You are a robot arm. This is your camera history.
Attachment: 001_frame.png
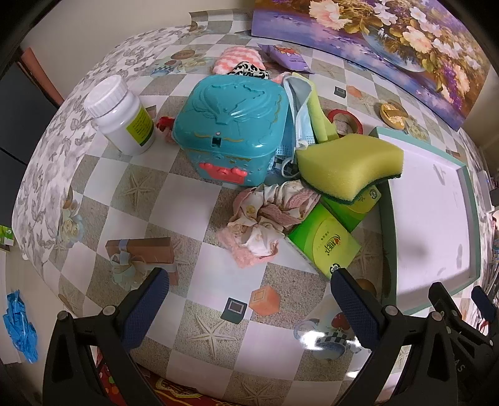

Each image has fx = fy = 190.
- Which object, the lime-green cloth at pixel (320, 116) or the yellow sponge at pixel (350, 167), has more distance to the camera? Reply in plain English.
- Measured from the camera, the farther of the lime-green cloth at pixel (320, 116) and the yellow sponge at pixel (350, 167) is the lime-green cloth.
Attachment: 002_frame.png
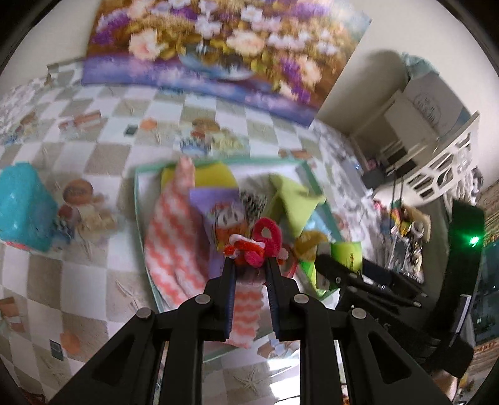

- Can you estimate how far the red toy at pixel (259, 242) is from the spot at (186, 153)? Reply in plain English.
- The straight-line distance between the spot at (186, 153) and the red toy at pixel (259, 242) is 21.1 centimetres.
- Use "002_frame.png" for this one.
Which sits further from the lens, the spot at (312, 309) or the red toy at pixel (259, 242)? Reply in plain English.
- Between the spot at (312, 309) and the red toy at pixel (259, 242), the one that lies farther from the camera is the red toy at pixel (259, 242).
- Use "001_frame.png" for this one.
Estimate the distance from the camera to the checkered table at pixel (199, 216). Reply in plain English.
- The checkered table at pixel (199, 216) lies at roughly 19.0 centimetres from the camera.
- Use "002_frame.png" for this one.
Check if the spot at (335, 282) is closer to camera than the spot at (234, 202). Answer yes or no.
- yes
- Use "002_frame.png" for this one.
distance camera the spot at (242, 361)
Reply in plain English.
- Seen from the camera, the spot at (242, 361) lies at a depth of 18.6 centimetres.
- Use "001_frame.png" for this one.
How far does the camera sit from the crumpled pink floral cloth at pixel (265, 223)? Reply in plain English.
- The camera sees the crumpled pink floral cloth at pixel (265, 223) at a depth of 16.4 centimetres.
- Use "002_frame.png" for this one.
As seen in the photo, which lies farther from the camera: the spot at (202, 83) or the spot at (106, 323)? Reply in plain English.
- Given the spot at (202, 83) and the spot at (106, 323), the farther one from the lens is the spot at (202, 83).
